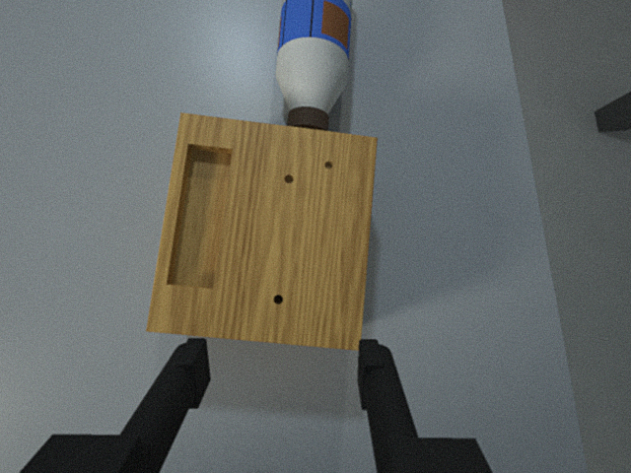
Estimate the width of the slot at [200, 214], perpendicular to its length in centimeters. 2.6 centimeters.
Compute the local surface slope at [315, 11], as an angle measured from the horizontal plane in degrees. 2°.
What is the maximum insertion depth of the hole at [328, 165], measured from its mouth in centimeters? 0.3 centimeters.
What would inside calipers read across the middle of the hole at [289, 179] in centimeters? 0.5 centimeters.
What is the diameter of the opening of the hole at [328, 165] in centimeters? 0.5 centimeters.
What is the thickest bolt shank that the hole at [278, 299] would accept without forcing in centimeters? 0.5 centimeters.
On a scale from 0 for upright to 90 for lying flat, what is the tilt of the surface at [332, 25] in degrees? 65°.
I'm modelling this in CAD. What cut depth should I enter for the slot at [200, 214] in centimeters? 0.9 centimeters.
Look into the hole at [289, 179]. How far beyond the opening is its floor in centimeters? 0.4 centimeters.
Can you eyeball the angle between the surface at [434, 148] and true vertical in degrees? 90°.
